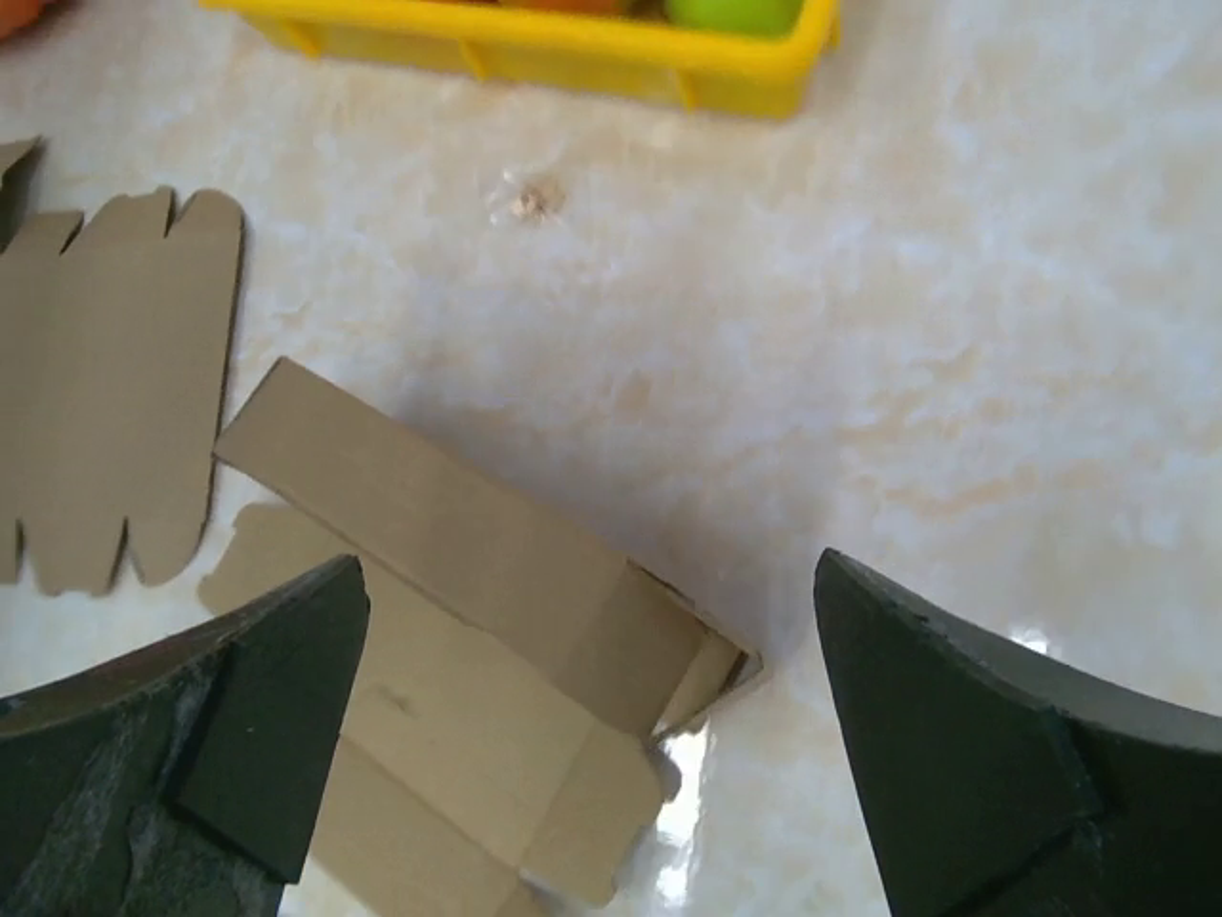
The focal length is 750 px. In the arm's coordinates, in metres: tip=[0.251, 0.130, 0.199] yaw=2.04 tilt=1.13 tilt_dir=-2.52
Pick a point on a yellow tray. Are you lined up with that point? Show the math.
Yellow tray: pixel (655, 62)
Going straight down, the gripper lands at: (730, 608)
Gap right in the image ≈ -0.017 m
Gap up in the image ≈ 0.240 m
Image right, in the arm's axes = (cos(yaw), sin(yaw)) = (cos(2.04), sin(2.04)) = (-0.452, 0.892)
Image up, in the arm's axes = (-sin(yaw), cos(yaw)) = (-0.892, -0.452)
Move = gap right * image right + gap up * image up = -0.017 * (-0.452, 0.892) + 0.240 * (-0.892, -0.452) = (-0.206, -0.124) m
New position = tip + move = (0.251, 0.130) + (-0.206, -0.124) = (0.045, 0.006) m
Distance to move = sqrt((-0.206)^2 + (-0.124)^2) = 0.240 m
Lined up (within 0.02 m)? 0.240 >= 0.02, so no
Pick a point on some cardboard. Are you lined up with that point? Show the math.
Cardboard: pixel (117, 306)
Going straight down, the gripper lands at: (730, 608)
Gap right in the image ≈ -0.367 m
Gap up in the image ≈ 0.184 m
Image right, in the arm's axes = (cos(yaw), sin(yaw)) = (cos(2.04), sin(2.04)) = (-0.452, 0.892)
Image up, in the arm's axes = (-sin(yaw), cos(yaw)) = (-0.892, -0.452)
Move = gap right * image right + gap up * image up = -0.367 * (-0.452, 0.892) + 0.184 * (-0.892, -0.452) = (0.002, -0.411) m
New position = tip + move = (0.251, 0.130) + (0.002, -0.411) = (0.253, -0.281) m
Distance to move = sqrt(0.002^2 + (-0.411)^2) = 0.411 m
Lined up (within 0.02 m)? 0.411 >= 0.02, so no
